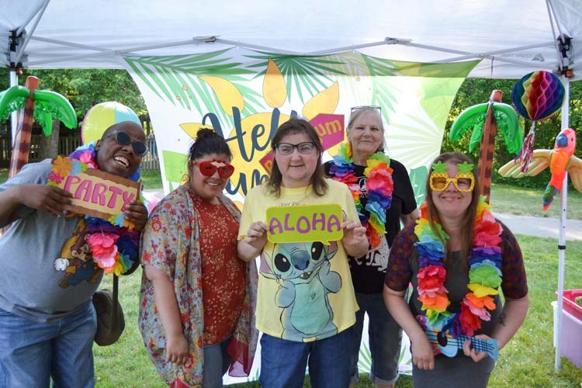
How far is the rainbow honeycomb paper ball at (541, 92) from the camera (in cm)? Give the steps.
Edges: (510, 95), (564, 95)
Physical size ≈ 31.6 cm
Size in pixels = 564 − 510 = 54 px
Focal length ≈ 470 px
Depth = focal length × physical size / size in pixels = 470 × 31.6 / 54 = 275.0 cm
